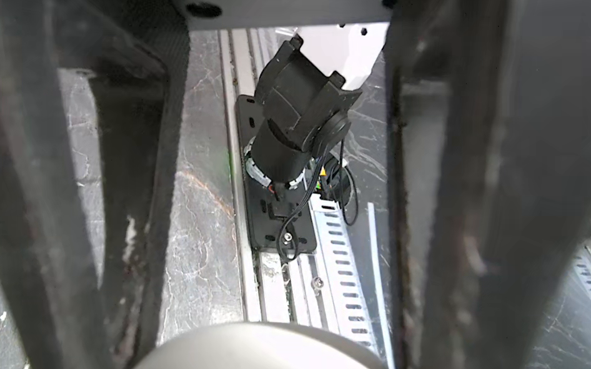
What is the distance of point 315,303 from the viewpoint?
16.22 inches

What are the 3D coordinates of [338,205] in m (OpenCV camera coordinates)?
(0.046, 0.022, 0.496)

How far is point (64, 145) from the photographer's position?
50mm

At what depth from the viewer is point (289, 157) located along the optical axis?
0.425 m

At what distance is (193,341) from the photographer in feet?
0.232

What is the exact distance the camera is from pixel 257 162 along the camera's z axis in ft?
1.438

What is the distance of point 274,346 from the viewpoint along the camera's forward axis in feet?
0.231

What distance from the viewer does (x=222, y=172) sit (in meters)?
0.451

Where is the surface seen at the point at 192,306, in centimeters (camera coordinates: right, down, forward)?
(-9.1, 9.8, 35.6)

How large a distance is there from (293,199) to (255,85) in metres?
0.181

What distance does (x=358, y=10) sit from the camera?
8.8cm

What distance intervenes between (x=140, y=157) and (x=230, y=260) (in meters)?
0.327

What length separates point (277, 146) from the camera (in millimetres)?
419

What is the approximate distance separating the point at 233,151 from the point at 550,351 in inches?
15.98

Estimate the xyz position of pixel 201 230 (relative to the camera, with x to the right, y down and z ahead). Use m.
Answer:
(-0.094, 0.041, 0.401)

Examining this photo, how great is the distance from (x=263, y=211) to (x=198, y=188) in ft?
0.231

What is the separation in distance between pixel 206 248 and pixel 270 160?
10.7cm
